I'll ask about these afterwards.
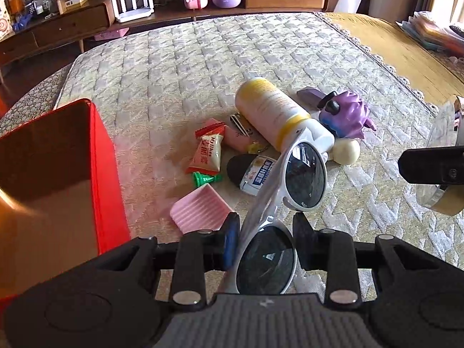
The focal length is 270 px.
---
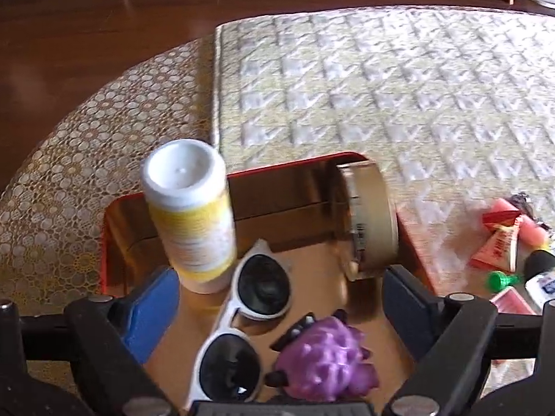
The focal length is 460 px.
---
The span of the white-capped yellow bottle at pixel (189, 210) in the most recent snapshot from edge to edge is 4 centimetres.
